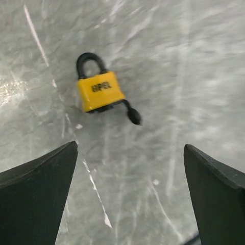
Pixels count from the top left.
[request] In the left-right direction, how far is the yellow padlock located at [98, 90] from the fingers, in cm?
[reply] left by 3.9 centimetres
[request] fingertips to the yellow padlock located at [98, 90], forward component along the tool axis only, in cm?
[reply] approx. 8.6 centimetres
